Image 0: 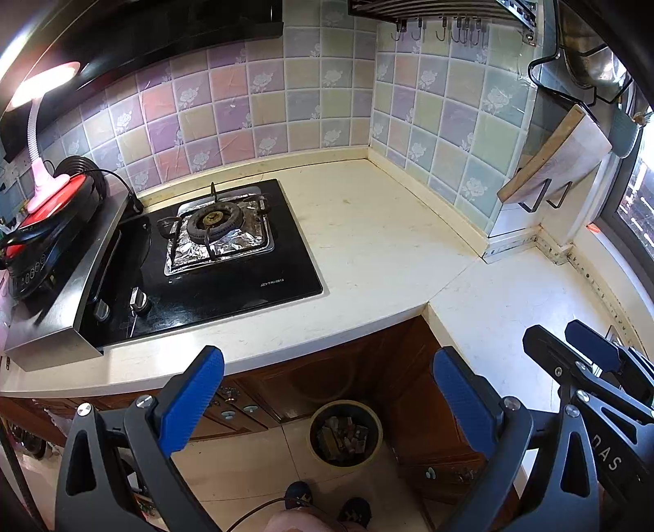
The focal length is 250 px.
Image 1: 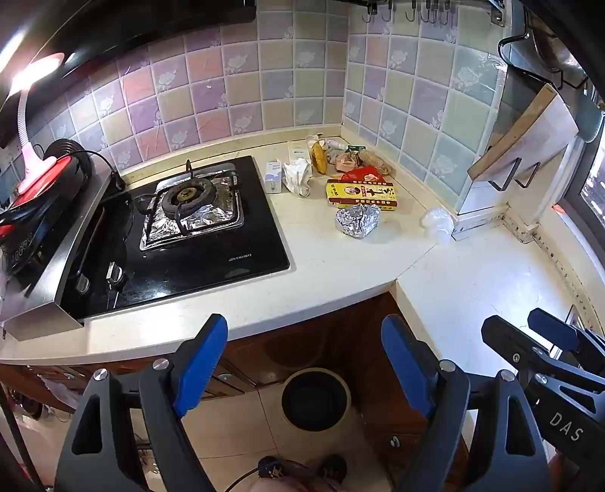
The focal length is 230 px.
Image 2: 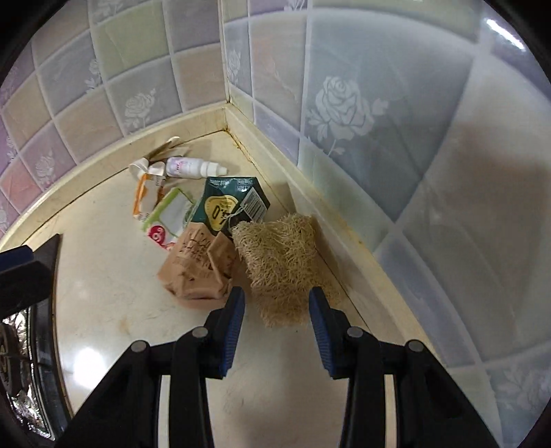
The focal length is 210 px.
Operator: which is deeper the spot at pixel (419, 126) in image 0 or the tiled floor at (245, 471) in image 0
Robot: The tiled floor at (245, 471) in image 0.
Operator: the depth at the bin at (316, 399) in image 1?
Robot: 82.1 cm.
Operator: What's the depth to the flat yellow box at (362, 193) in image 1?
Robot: 44.2 cm.
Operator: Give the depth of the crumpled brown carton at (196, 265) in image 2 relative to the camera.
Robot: 13.8 cm.
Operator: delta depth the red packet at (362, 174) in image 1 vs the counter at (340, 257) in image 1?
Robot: 13.9 cm.
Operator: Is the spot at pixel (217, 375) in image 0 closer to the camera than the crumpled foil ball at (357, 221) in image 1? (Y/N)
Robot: Y.
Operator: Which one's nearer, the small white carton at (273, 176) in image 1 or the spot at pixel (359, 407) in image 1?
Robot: The small white carton at (273, 176) in image 1.
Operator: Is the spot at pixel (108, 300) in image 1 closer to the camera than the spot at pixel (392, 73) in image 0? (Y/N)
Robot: Y.
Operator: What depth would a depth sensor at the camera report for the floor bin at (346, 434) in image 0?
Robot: 80.0 cm.
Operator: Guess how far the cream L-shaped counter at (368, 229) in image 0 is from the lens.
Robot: 50.3 cm.
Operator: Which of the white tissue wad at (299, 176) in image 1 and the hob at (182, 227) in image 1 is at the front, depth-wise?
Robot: The hob.
